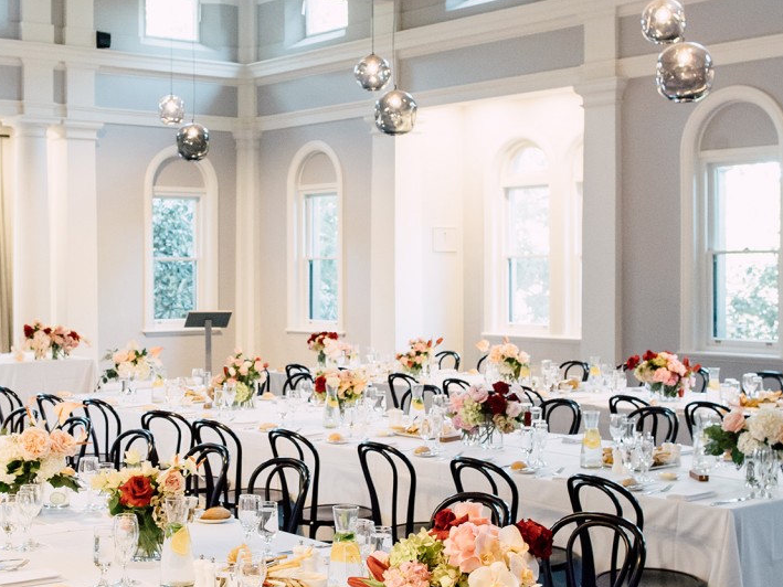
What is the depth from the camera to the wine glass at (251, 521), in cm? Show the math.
Opposite edges: (250, 493), (247, 543)
Physical size across the view ≈ 15.3 cm
Size in pixels = √((250 - 247)² + (543 - 493)²) = 50 px
Focal length ≈ 1260 px
Depth = focal length × physical size / size in pixels = 1260 × 15.3 / 50 = 385.6 cm
